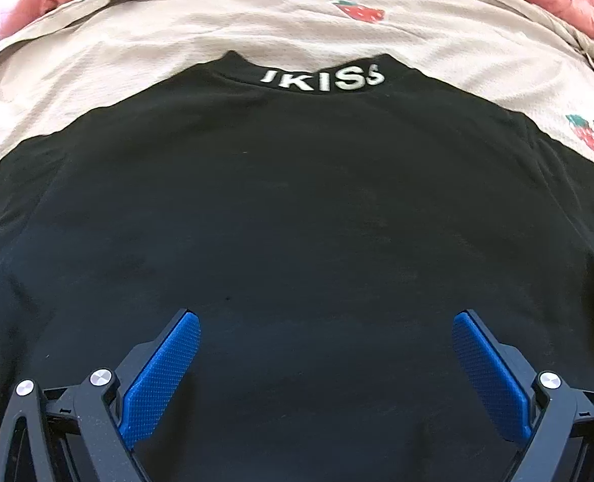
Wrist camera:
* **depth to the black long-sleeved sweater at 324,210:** 159 millimetres
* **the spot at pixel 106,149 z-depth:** 176 millimetres
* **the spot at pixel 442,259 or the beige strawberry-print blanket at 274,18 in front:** the spot at pixel 442,259
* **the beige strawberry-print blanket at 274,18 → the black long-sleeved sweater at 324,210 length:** 221 millimetres
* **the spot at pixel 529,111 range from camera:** 213 millimetres
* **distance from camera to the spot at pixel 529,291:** 138 millimetres
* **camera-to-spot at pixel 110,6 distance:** 282 millimetres
